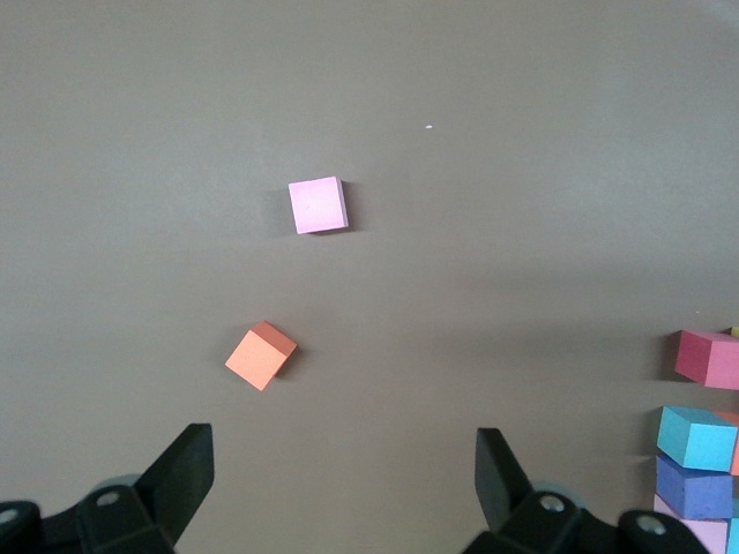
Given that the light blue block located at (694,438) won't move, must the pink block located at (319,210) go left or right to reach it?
right
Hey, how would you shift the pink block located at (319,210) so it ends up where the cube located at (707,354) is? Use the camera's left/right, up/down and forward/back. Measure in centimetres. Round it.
right by 48, down by 18, back by 0
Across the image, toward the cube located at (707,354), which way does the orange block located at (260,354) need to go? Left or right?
right
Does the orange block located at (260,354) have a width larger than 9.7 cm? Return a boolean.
False
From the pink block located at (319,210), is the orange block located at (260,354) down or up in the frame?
down
